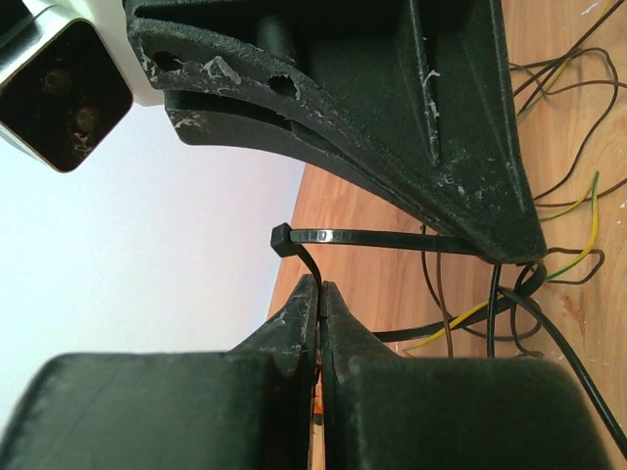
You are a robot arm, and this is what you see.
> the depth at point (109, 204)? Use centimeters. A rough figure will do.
approx. 59 cm
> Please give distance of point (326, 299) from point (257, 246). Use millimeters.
approx. 579 mm
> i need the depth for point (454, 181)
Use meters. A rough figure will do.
approx. 0.10 m
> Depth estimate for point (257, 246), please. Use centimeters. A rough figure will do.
approx. 68 cm
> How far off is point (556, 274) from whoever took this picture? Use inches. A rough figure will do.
approx. 9 in
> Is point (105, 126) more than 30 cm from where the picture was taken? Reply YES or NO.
NO
